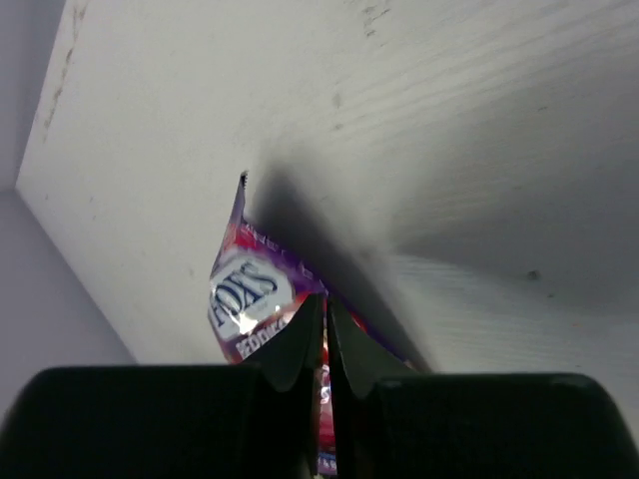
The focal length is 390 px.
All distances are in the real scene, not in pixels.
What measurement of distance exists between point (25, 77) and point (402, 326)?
1.231ft

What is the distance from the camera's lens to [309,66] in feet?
0.445

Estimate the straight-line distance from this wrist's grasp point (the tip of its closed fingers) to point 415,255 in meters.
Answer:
0.037

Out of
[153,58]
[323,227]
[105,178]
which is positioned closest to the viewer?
[323,227]

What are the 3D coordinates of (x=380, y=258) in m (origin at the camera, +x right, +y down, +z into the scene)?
(0.022, 0.005, 0.160)

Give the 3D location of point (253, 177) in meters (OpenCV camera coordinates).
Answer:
(-0.036, -0.033, 0.191)

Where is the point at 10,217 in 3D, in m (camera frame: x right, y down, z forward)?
(-0.586, -0.053, 0.717)

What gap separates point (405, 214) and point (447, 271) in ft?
0.084

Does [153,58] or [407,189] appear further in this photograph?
[153,58]

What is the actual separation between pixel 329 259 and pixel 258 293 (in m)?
0.037

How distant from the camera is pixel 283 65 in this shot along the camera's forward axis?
0.143m

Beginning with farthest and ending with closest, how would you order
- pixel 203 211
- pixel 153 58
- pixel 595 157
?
pixel 203 211, pixel 153 58, pixel 595 157

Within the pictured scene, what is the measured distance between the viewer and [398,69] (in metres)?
0.115

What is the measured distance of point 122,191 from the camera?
1.069 feet

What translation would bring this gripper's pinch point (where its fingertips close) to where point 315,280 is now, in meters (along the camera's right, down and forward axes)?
(-0.004, -0.003, 0.012)

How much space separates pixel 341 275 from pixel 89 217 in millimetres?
387

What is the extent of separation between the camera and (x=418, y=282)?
0.500 feet

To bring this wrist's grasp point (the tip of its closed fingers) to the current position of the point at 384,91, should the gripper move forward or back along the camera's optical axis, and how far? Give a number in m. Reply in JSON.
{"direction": "back", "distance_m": 0.028}

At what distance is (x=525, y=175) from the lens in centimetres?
10.5

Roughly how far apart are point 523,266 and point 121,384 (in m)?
0.116

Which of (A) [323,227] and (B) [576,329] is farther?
(A) [323,227]

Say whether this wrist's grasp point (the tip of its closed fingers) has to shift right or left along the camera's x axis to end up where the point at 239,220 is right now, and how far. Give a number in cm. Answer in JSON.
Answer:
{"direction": "left", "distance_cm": 3.7}

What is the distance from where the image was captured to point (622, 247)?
0.098 meters

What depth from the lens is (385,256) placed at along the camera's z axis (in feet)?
0.517

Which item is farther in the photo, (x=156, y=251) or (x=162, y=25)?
(x=156, y=251)

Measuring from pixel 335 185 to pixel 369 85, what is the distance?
4.3 centimetres

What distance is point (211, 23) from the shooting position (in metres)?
0.157
